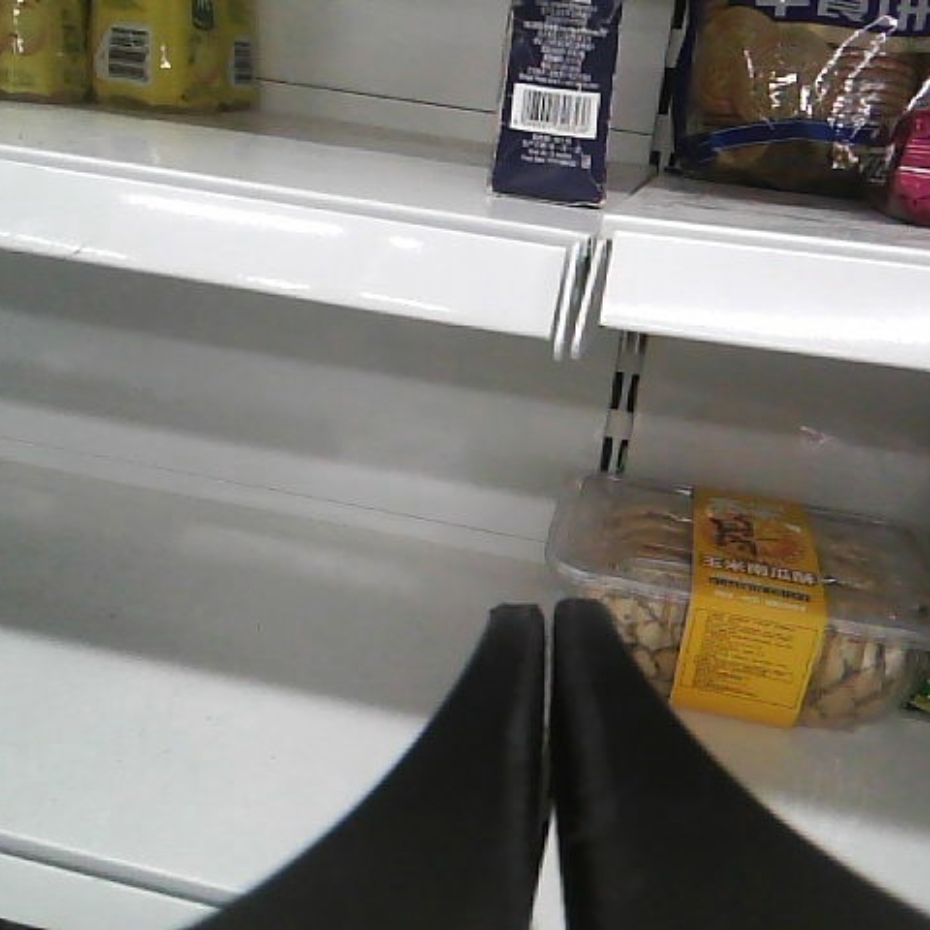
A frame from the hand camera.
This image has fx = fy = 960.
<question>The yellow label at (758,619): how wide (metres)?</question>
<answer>About 0.072 metres</answer>
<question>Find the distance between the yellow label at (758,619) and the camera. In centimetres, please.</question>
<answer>About 52.2 centimetres</answer>
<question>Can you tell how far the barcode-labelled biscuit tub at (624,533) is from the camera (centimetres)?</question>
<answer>About 58.8 centimetres</answer>
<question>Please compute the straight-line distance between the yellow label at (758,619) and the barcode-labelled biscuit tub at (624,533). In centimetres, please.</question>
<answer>About 10.2 centimetres</answer>
